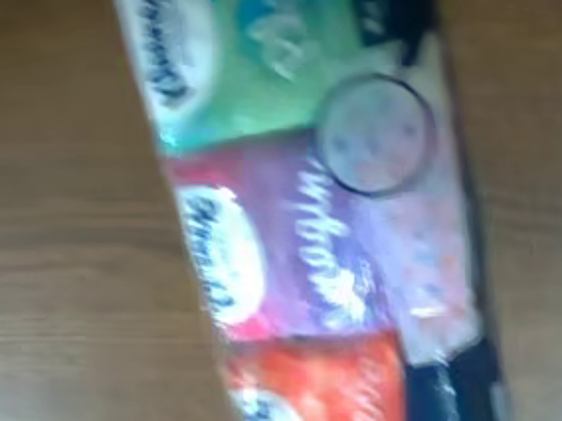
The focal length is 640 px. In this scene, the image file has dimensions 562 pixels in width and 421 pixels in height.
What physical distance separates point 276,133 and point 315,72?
1.7 centimetres

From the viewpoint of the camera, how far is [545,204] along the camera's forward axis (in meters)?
0.19

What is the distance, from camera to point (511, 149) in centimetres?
19.0

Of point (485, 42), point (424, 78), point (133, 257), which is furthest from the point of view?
point (133, 257)

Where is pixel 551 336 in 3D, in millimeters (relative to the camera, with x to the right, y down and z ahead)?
(86, 40, 196)

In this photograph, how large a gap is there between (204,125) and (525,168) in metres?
0.10

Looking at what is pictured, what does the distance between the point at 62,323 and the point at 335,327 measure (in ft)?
0.45

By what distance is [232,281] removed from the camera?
0.532ft

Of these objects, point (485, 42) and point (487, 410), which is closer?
point (487, 410)

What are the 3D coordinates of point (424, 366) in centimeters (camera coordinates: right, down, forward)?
(3.5, 3.8, 15.1)

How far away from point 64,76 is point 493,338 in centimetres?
17.2

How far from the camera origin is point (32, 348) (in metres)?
0.26

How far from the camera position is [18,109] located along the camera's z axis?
0.24 metres

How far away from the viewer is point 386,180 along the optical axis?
14.5 cm

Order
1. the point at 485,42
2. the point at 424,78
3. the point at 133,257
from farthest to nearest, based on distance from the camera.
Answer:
the point at 133,257 > the point at 485,42 > the point at 424,78

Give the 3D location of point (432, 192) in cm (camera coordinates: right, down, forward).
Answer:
(3.5, -0.4, 14.4)

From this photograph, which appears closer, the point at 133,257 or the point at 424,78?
the point at 424,78

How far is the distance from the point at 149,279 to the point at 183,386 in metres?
0.04

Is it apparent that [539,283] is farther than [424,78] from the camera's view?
Yes

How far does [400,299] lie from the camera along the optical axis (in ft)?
0.49

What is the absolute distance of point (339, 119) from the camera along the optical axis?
5.75 inches

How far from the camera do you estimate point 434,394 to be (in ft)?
0.50

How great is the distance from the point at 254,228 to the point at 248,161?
16mm
